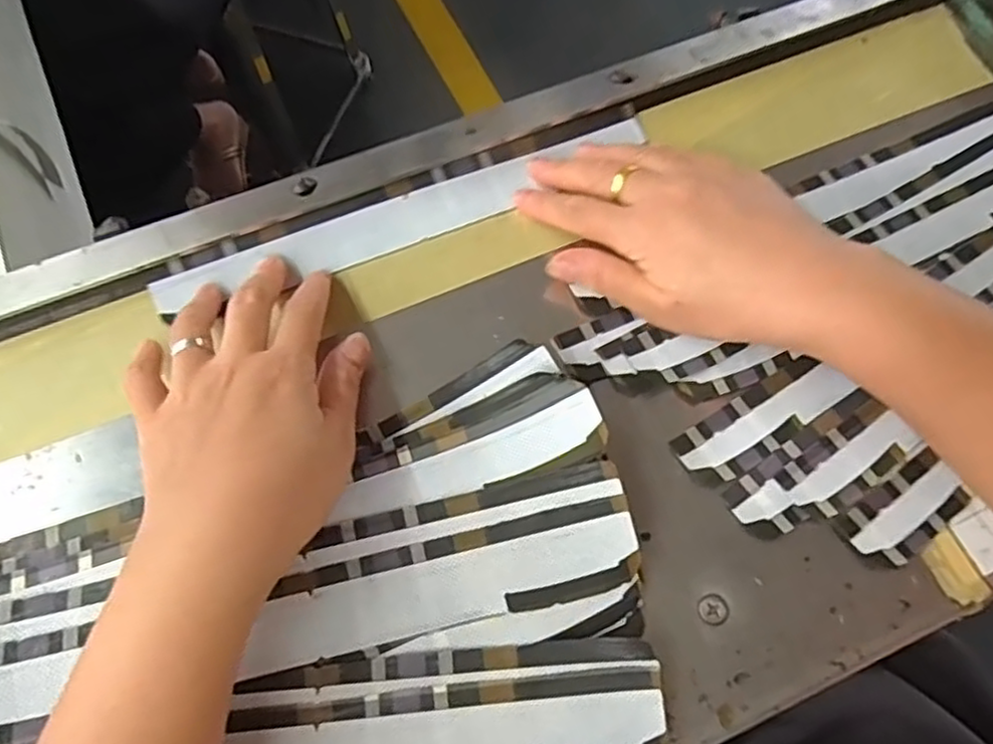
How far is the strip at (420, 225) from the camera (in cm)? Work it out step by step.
Endpoints: (156, 307), (643, 137)
Actual size ≈ 26.1 cm
Size in the image = √((643 - 156)² + (307 - 137)²) = 516 px
Focal length ≈ 690 px
Distance = focal length × actual size / size in the image = 690 × 26.1 / 516 = 34.9 cm
